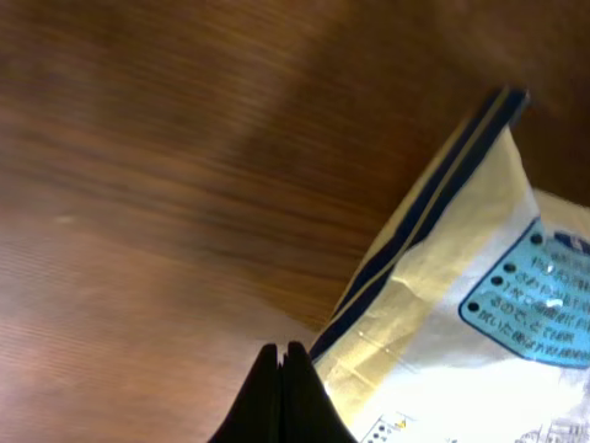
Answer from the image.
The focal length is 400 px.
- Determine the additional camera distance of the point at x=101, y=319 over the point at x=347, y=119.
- about 0.9 inches
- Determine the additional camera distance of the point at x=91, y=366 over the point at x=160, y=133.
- about 1.4 inches
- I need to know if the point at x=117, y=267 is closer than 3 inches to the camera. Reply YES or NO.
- NO
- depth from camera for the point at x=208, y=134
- about 4.8 inches
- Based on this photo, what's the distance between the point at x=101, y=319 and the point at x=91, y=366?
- about 1.0 inches
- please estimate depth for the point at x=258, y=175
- about 5.1 inches
